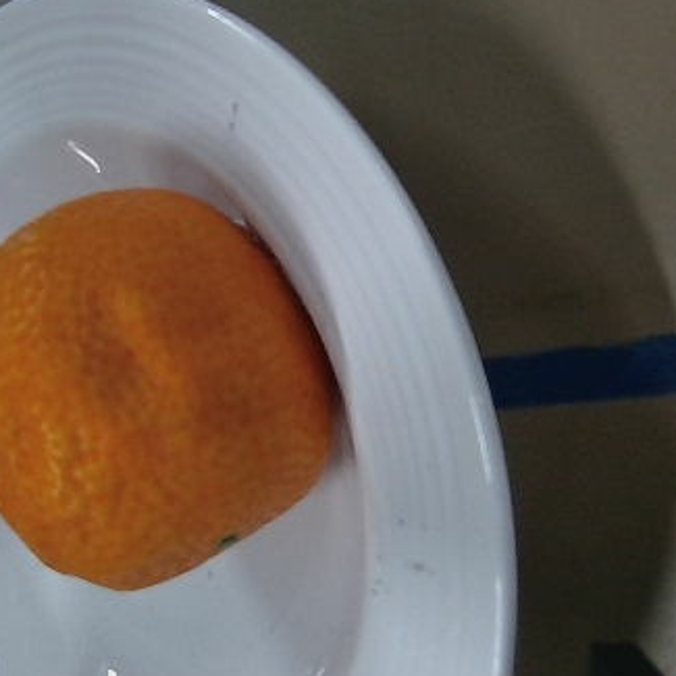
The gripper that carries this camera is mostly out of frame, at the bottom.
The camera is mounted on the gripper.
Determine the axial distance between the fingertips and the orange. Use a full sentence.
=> Depth-wise, along the approach, the orange lies in front of the fingers by 0.006 m.
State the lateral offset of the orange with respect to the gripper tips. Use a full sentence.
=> Taken left-right from the claw, the orange is located 0.024 m to the left.
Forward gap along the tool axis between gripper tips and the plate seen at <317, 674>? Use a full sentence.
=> The along-axis distance from the fingertips to the plate seen at <317, 674> works out to 0.036 m.
